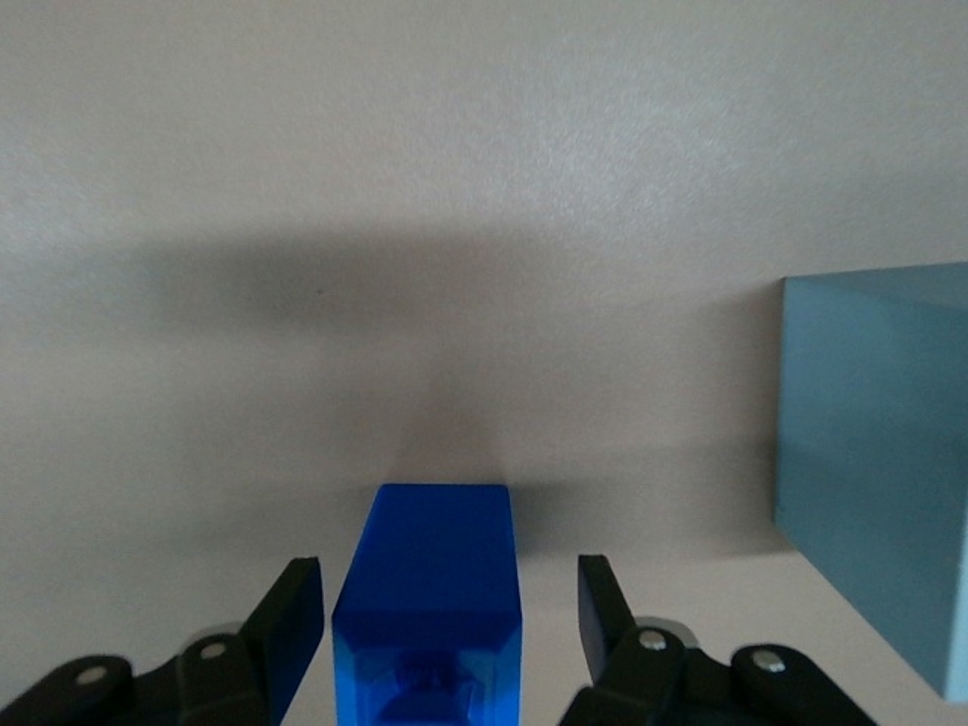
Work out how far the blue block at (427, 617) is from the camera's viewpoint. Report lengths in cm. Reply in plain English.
The estimated depth of the blue block at (427, 617) from the camera is 12.2 centimeters.
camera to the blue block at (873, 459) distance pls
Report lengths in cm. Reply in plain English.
Measured from the camera, the blue block at (873, 459) is 14.6 centimeters away.
